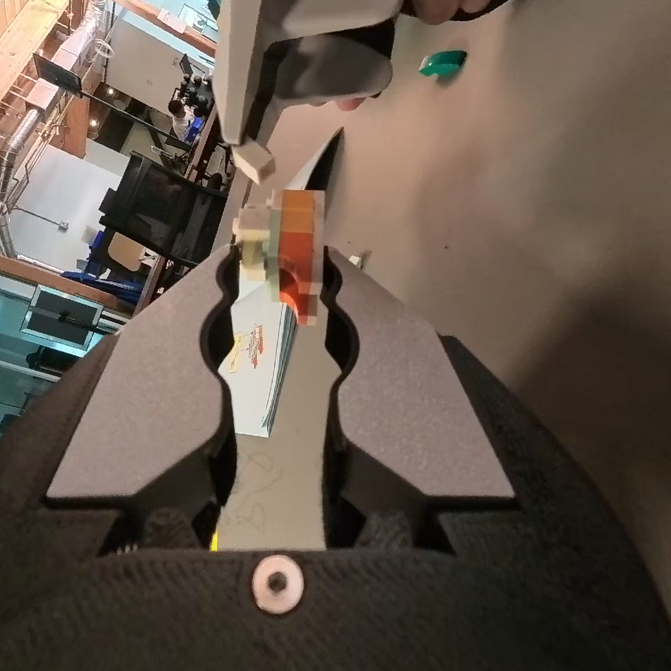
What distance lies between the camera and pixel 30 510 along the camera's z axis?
0.059 m

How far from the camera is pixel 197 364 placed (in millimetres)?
85

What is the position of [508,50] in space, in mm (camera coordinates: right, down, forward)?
(73, -124, 183)

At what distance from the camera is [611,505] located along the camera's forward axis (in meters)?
0.104

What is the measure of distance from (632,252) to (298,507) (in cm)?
16.6

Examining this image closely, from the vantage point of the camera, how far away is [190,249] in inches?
83.50

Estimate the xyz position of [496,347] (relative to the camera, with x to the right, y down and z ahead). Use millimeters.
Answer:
(49, 3, 142)

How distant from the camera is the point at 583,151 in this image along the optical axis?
0.136 meters

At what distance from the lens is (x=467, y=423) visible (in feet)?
0.263

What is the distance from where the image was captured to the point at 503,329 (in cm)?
14.1

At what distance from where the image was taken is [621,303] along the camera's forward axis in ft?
0.374

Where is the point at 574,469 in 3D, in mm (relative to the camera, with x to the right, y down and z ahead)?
(37, 20, 75)

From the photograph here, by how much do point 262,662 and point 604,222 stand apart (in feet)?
0.421

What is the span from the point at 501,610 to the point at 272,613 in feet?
0.085

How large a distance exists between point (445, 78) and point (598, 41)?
92mm

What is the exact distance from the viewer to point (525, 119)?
161 mm

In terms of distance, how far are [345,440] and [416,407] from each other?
0.016m
